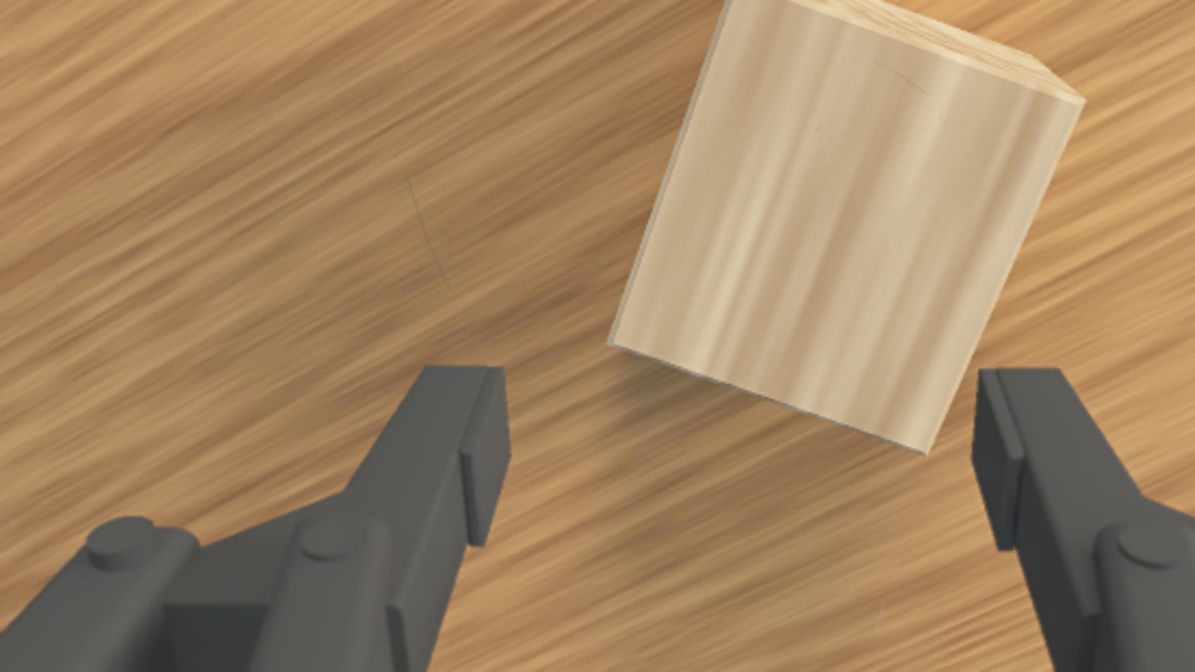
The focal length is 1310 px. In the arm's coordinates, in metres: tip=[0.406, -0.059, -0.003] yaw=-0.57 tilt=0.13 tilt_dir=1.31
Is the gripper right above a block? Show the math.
Block: pixel (842, 204)
Where the gripper would land: (763, 184)
Error right in the picture ≈ 0.012 m
Error up in the picture ≈ -0.003 m
Picture right, in the arm's axes = (cos(yaw), sin(yaw)) = (cos(-0.57), sin(-0.57)) = (0.842, -0.540)
Picture up, in the arm's axes = (-sin(yaw), cos(yaw)) = (0.540, 0.842)
Move = error right · picture right + error up · picture up = 0.012 · (0.842, -0.540) + (-0.003) · (0.540, 0.842) = (0.008, -0.009) m
Target = tip + move = (0.406, -0.059) + (0.008, -0.009) = (0.414, -0.068) m
Length of the move = √(0.008² + (-0.009)²) = 0.012 m
Lined up (within 0.02 m)? 0.012 < 0.02, so yes
